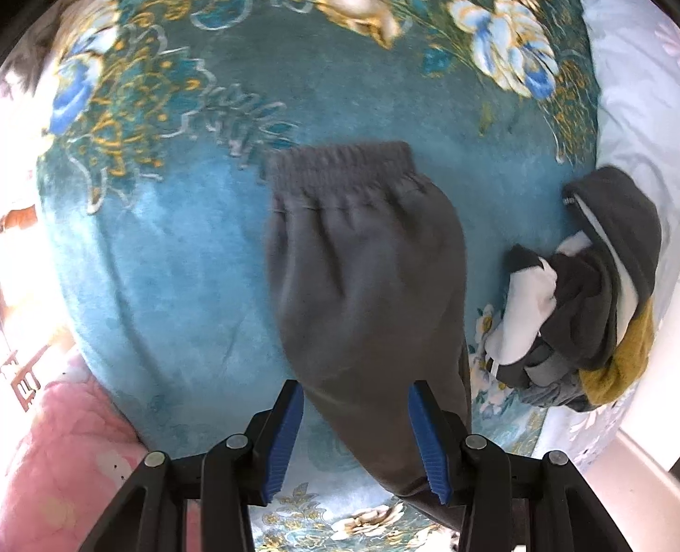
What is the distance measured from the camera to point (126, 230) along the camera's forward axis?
0.207m

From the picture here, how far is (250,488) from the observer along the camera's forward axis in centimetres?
5.7

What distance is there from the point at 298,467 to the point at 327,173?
37.7cm

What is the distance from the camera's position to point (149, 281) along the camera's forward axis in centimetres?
22.6

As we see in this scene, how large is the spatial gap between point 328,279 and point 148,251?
16.9 centimetres

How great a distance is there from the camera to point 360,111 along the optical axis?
0.244m

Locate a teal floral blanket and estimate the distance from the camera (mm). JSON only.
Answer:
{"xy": [170, 263], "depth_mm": 229}

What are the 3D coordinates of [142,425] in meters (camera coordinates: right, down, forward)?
(-0.252, 0.177, 0.259)

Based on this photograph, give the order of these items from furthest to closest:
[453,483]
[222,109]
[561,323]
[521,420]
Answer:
[521,420]
[561,323]
[222,109]
[453,483]

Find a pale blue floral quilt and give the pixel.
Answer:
(652, 100)

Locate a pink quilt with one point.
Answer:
[58, 474]

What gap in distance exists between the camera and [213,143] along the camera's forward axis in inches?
8.38

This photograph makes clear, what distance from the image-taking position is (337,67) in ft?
0.736

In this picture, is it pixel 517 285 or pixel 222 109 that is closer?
pixel 222 109

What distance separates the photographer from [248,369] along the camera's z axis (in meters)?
0.278

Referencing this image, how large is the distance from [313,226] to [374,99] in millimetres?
145

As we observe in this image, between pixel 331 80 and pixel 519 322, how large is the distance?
340 mm

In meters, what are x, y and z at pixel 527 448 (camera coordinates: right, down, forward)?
(0.505, 0.450, 0.543)

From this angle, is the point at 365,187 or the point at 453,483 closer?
the point at 453,483

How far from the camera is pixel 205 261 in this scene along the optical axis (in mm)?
238
